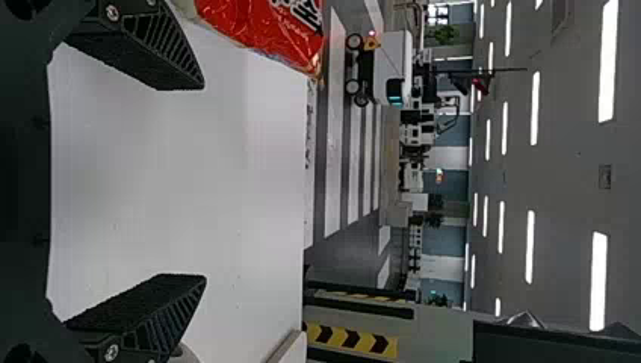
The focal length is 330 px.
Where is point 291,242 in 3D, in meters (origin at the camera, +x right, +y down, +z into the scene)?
(-0.058, 0.105, 0.549)

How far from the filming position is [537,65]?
221.31 inches

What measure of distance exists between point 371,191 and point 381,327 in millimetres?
3327

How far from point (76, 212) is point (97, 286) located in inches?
2.18

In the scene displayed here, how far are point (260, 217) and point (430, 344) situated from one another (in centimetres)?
210.3

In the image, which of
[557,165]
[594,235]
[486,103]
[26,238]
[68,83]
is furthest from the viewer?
[486,103]

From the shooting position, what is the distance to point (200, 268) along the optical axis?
1.092ft

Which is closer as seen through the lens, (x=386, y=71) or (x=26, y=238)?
(x=26, y=238)

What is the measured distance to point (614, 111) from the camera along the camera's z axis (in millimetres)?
3234

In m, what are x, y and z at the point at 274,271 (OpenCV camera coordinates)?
(-0.077, 0.138, 0.495)

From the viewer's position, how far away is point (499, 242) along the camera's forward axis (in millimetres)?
7848

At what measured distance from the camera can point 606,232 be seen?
327.2cm

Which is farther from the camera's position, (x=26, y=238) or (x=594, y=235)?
(x=594, y=235)

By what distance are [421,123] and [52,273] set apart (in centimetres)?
941.9

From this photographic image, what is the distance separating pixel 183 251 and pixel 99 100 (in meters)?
0.150

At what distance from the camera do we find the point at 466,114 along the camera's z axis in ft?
36.648

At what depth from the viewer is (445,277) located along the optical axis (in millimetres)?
11827

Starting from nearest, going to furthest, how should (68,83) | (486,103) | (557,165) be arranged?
(68,83), (557,165), (486,103)

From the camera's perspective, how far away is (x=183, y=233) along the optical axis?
31.0 centimetres

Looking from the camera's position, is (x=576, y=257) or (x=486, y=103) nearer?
(x=576, y=257)

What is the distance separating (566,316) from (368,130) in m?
3.609

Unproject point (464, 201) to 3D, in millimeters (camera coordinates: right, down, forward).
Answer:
(4851, 762, 11416)

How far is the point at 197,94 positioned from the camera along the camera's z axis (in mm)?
324
